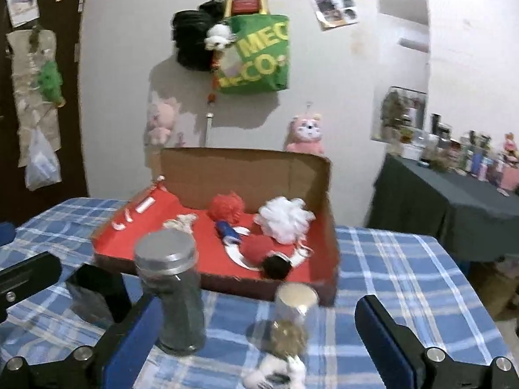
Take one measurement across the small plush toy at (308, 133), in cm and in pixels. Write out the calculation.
Actual size ≈ 15.3 cm
Edge pixels: (289, 131), (321, 135)
Apparent size = √((321 - 289)² + (135 - 131)²) = 32 px
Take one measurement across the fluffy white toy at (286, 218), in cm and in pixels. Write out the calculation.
Actual size ≈ 9.1 cm
Edge pixels: (264, 205), (307, 231)
Apparent size = √((307 - 264)² + (231 - 205)²) = 50 px
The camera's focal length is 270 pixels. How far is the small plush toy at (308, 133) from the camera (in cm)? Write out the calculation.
Depth = focal length · actual size / apparent size = 270 · 15.3 / 32 = 129.1 cm
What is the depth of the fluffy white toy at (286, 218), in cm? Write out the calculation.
Depth = focal length · actual size / apparent size = 270 · 9.1 / 50 = 49.1 cm
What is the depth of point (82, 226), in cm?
50.3
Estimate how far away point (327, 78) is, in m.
1.16
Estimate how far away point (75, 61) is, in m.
1.20
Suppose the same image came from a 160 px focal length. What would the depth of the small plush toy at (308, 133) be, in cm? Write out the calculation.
Depth = focal length · actual size / apparent size = 160 · 15.3 / 32 = 76.5 cm
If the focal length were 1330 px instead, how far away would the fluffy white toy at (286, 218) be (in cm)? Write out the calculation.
Depth = focal length · actual size / apparent size = 1330 · 9.1 / 50 = 242.1 cm
